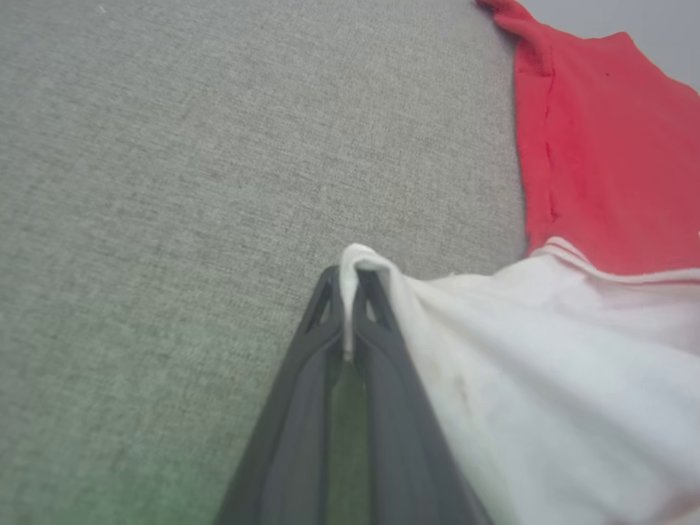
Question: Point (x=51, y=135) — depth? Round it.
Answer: Point (x=51, y=135) sits about 11 cm away.

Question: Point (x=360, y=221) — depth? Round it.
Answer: Point (x=360, y=221) sits about 12 cm away.

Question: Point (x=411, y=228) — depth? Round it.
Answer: Point (x=411, y=228) sits about 13 cm away.

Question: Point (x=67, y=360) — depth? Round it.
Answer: Point (x=67, y=360) sits about 9 cm away.

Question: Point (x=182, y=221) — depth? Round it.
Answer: Point (x=182, y=221) sits about 11 cm away.

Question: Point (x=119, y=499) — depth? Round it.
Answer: Point (x=119, y=499) sits about 8 cm away.

